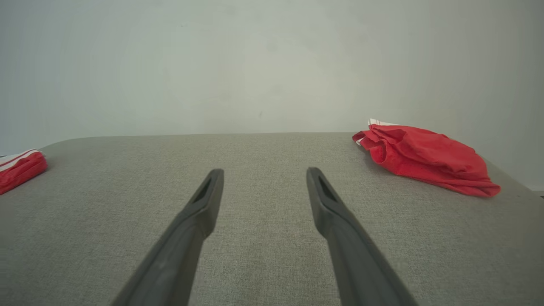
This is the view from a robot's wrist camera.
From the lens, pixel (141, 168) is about 338mm away.
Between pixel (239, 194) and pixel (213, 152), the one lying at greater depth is pixel (213, 152).
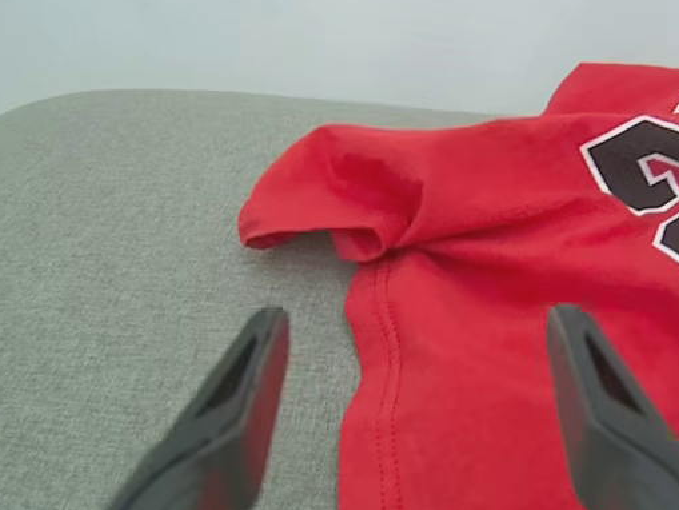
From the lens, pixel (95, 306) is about 254mm away.
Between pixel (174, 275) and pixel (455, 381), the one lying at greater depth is pixel (174, 275).
